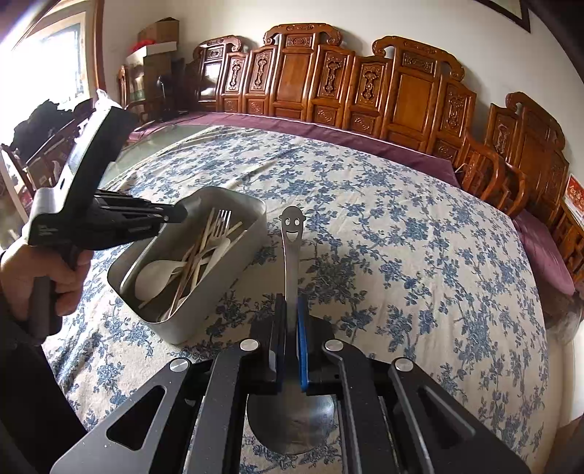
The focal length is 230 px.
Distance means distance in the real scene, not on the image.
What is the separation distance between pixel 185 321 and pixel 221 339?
4.5 cm

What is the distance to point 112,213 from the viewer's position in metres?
0.131

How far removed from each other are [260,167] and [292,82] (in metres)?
1.036

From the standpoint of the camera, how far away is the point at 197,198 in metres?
0.316

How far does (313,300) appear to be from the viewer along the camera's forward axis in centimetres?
25.6

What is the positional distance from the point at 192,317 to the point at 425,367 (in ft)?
0.846

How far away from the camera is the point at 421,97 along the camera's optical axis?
83.8 cm

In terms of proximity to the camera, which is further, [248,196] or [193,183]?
[193,183]

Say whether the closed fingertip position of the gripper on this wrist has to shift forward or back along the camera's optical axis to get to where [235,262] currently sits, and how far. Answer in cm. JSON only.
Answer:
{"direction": "forward", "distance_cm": 12.5}

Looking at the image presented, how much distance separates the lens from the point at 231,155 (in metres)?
0.532

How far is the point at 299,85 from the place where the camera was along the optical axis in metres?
1.097

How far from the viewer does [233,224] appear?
333 millimetres

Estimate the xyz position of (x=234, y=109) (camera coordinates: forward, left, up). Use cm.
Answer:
(135.0, 39.8, 96.7)

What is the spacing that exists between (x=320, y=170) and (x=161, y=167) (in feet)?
1.327

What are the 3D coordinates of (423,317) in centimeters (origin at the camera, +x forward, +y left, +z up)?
(23.8, -16.7, -9.0)

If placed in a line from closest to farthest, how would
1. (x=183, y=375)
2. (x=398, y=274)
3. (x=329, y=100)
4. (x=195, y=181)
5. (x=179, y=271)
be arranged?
(x=183, y=375), (x=179, y=271), (x=398, y=274), (x=195, y=181), (x=329, y=100)

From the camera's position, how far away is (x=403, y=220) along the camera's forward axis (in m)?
0.370

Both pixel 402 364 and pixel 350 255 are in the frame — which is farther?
pixel 350 255

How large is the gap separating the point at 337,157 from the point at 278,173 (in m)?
0.182

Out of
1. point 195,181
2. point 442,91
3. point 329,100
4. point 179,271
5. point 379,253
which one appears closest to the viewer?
point 179,271

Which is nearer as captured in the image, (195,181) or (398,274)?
(398,274)

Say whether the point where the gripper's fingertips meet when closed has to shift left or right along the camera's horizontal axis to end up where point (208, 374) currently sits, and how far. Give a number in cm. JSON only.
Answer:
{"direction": "left", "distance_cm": 3.1}

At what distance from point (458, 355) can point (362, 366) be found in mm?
242

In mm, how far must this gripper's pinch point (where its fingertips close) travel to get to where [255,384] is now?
66

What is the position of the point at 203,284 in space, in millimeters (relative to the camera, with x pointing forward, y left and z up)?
(207, 85, -38)

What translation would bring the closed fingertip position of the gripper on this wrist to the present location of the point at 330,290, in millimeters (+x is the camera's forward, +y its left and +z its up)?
(137, -48, -18)

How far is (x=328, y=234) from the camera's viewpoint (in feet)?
1.094
